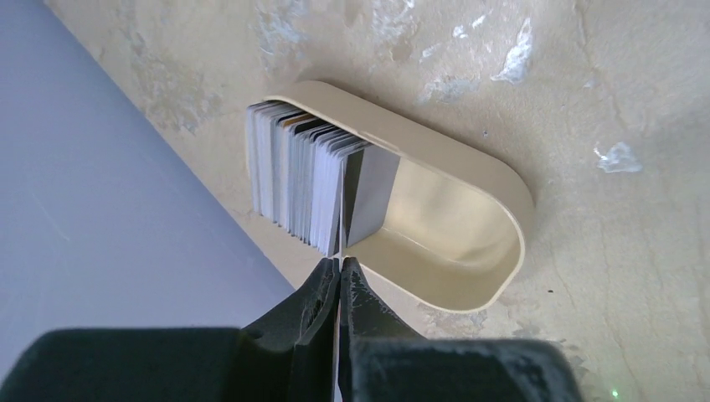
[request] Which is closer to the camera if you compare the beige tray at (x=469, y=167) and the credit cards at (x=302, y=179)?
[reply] The beige tray
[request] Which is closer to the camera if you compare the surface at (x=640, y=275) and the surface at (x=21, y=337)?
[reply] The surface at (x=640, y=275)
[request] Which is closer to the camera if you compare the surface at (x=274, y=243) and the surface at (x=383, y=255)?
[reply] The surface at (x=383, y=255)
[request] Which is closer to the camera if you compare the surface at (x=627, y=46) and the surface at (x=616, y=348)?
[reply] The surface at (x=627, y=46)
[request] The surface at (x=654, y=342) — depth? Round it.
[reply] 22 cm
